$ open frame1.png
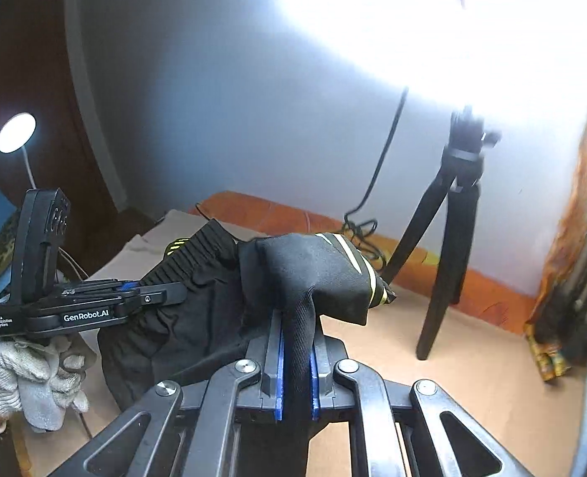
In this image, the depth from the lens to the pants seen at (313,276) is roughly 4 inches.
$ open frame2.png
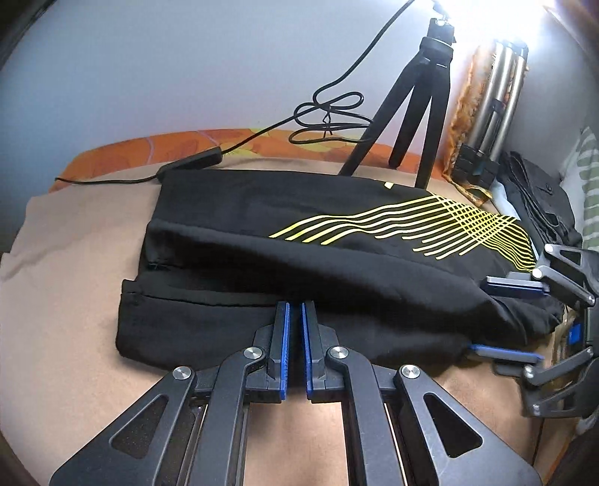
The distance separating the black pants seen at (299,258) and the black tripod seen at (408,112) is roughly 8 inches.
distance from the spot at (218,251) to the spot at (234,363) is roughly 3 inches
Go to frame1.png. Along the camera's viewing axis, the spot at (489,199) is 9 inches out.
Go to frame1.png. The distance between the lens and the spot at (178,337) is 7 inches.
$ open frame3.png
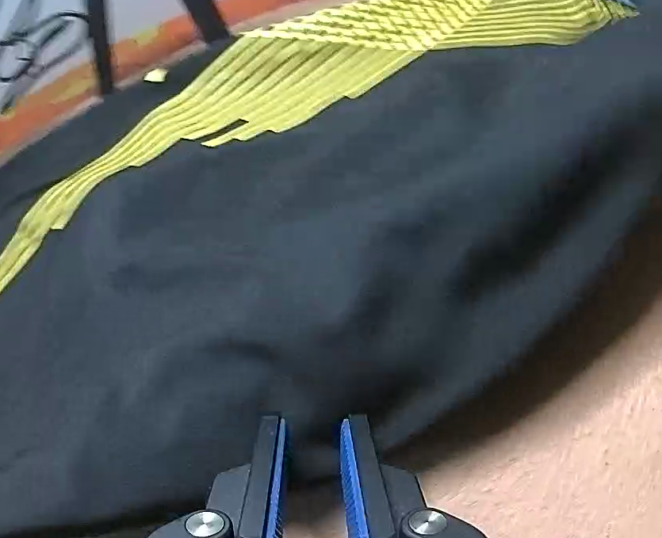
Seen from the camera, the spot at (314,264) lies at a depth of 6 inches.
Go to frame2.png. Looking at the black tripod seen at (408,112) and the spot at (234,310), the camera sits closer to the spot at (234,310).
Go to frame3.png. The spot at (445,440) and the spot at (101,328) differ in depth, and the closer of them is the spot at (445,440).
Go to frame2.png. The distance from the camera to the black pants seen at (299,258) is 5 inches.
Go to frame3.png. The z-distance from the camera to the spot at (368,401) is 5 inches.
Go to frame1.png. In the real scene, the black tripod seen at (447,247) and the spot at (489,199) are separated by 5 inches, point to point.
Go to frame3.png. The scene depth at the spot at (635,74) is 6 inches.
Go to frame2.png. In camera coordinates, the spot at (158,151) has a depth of 9 inches.
